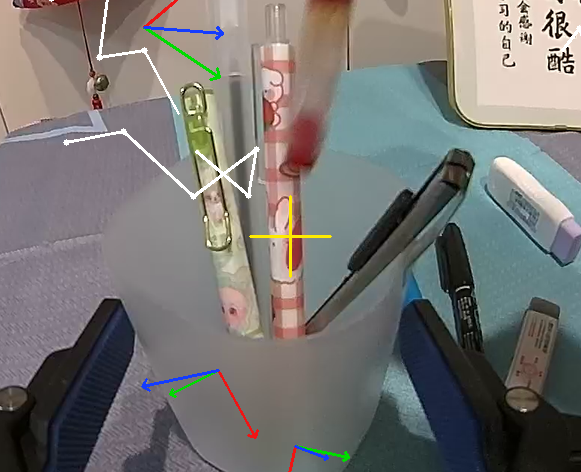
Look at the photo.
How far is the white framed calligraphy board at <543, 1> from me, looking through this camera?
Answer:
12 inches
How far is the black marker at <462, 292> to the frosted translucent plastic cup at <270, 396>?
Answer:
5 inches
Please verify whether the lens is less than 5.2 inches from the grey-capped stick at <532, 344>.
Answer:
no
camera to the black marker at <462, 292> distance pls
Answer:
8 inches
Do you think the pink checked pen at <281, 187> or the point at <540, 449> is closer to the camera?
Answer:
the point at <540, 449>
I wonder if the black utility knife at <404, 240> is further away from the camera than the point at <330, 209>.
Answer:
no
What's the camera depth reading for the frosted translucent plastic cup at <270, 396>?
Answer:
4 inches
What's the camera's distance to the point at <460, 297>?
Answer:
8 inches
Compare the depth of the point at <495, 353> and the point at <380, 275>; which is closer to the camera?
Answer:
the point at <380, 275>
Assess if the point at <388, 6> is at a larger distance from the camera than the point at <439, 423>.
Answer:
yes
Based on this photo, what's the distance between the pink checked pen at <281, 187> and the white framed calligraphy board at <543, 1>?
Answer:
13 inches
